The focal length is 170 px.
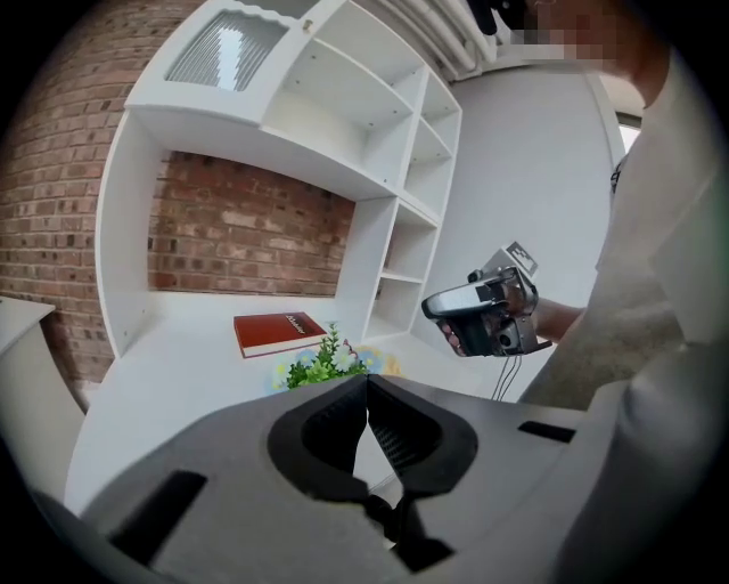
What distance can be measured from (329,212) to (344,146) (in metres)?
0.277

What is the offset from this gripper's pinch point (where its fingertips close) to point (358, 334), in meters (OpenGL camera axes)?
(-0.034, -0.107, -0.501)

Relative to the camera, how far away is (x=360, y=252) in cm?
62.6

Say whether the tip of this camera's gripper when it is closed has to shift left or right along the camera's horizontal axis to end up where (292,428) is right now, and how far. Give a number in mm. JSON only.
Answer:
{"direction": "left", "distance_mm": 34}

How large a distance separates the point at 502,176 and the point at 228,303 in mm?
1407

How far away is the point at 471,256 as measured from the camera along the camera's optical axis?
2.782 ft

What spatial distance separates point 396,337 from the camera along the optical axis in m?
0.724

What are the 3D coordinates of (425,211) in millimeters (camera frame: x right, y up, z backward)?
(225, 297, -592)

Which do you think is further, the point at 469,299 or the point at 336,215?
the point at 336,215

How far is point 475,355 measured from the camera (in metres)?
0.207

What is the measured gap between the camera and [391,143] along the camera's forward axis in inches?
19.36

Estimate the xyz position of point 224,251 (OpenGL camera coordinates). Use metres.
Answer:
(-0.494, 0.138, -0.499)

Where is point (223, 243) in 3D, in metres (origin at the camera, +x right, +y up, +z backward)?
(-0.493, 0.165, -0.489)

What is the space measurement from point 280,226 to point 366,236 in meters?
0.329

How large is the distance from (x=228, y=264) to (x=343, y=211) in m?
0.516

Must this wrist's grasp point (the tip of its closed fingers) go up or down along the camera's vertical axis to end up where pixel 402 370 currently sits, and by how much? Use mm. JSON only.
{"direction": "down", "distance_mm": 194}

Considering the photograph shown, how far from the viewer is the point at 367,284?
589mm

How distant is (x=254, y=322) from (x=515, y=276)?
2.017 feet

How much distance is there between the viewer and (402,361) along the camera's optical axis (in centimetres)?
55.3

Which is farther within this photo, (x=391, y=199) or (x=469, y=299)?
(x=391, y=199)

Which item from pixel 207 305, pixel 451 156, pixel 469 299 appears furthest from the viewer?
pixel 451 156

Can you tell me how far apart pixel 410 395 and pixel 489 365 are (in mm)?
951

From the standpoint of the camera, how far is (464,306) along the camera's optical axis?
0.588ft

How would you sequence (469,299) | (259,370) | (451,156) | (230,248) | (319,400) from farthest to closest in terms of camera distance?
1. (451,156)
2. (230,248)
3. (259,370)
4. (469,299)
5. (319,400)

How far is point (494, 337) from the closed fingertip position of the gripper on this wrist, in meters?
0.193

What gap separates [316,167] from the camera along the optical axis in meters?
0.399

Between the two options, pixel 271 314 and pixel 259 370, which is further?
pixel 271 314
